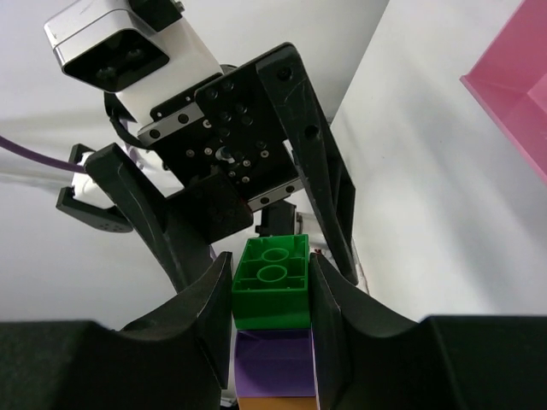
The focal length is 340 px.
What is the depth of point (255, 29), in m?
0.69
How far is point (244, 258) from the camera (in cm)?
14.9
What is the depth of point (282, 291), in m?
0.13
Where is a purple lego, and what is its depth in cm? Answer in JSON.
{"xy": [274, 359], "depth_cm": 12.7}
